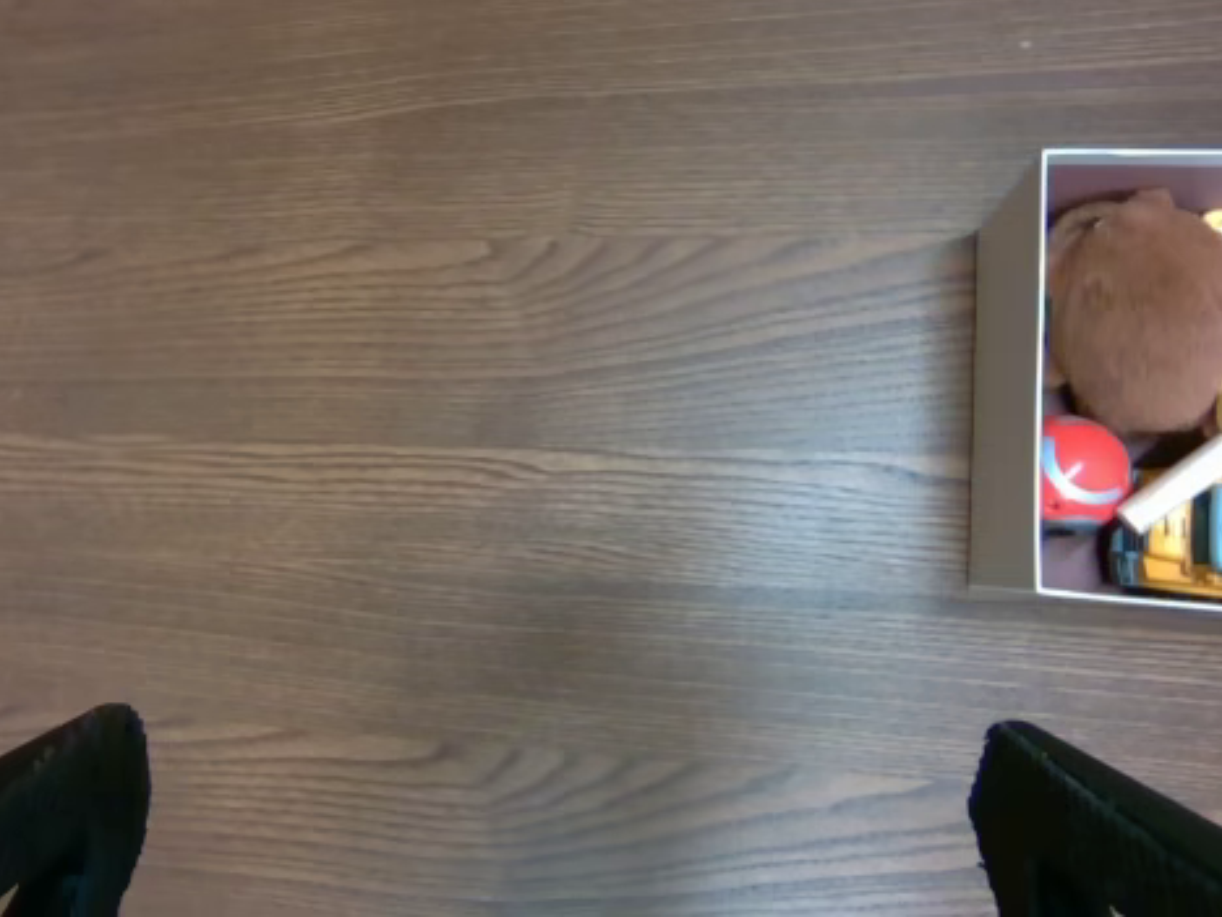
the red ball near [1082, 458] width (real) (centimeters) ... 3.9
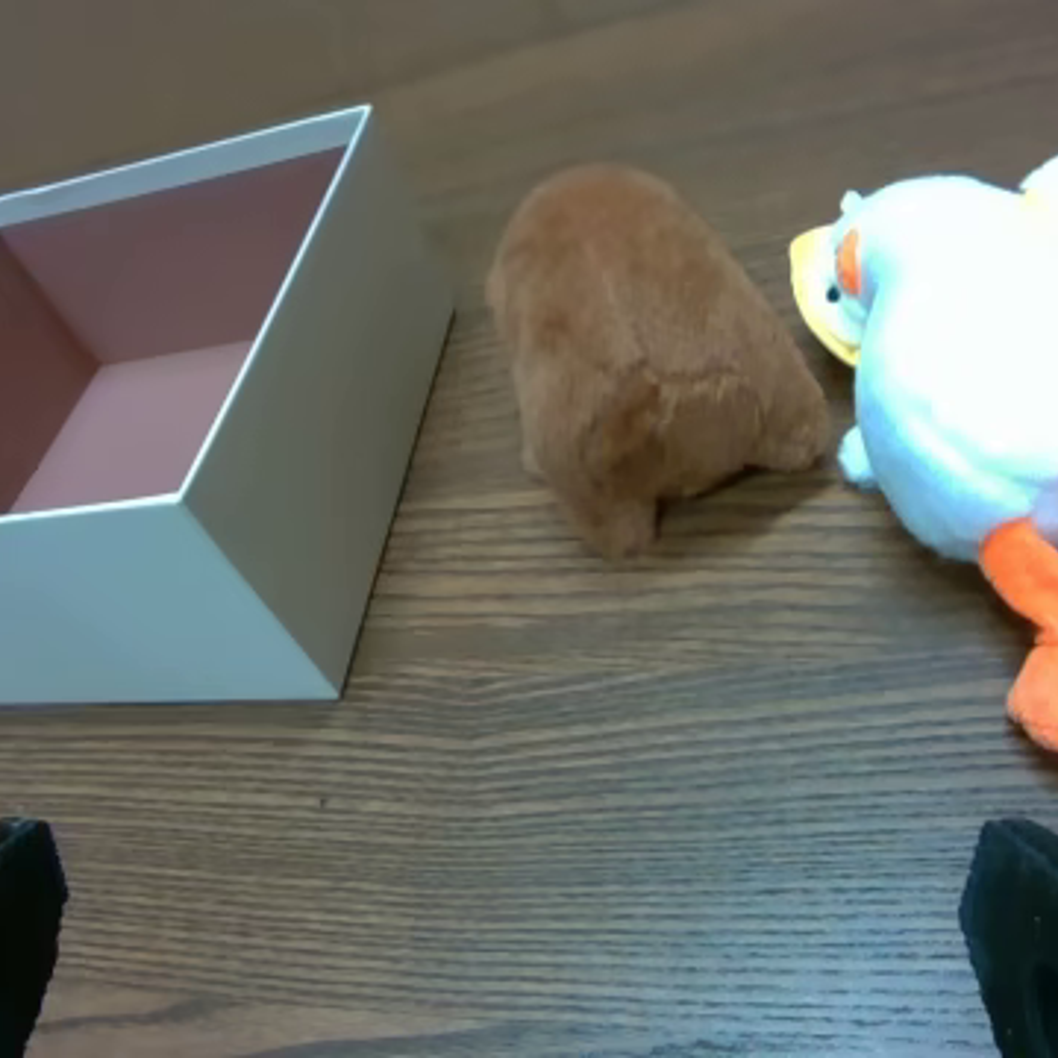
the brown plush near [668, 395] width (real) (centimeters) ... 7.0
